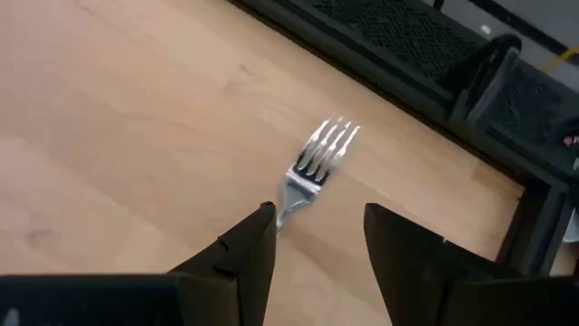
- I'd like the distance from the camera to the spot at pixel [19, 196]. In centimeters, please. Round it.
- The spot at pixel [19, 196] sits about 18 cm away.
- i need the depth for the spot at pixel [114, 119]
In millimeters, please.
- Approximately 190 mm.
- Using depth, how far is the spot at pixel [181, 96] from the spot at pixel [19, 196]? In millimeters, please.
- approx 115 mm
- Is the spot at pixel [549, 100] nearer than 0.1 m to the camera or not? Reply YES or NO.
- NO
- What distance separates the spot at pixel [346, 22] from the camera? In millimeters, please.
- 210 mm, roughly.
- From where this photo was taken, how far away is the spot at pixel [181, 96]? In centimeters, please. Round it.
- Approximately 20 cm.
